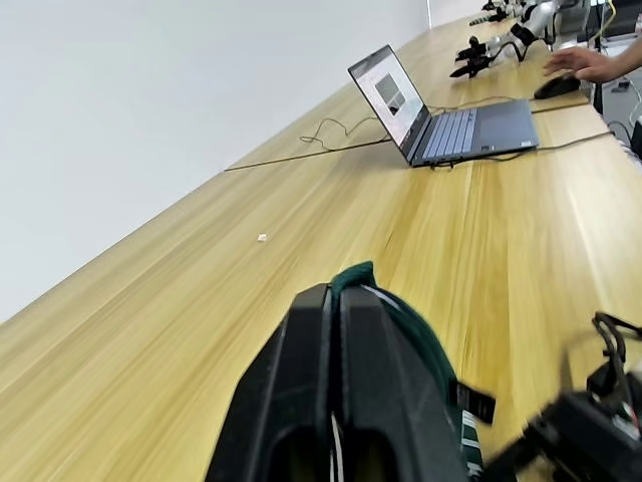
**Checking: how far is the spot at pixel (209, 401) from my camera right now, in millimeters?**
320 mm

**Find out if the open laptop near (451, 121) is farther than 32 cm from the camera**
Yes

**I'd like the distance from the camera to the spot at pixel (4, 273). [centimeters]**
57.3 cm

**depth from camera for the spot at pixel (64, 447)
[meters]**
0.320 m

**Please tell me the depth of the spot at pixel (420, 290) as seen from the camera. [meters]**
0.346 m

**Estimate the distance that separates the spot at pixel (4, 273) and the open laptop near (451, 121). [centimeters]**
96.6 cm

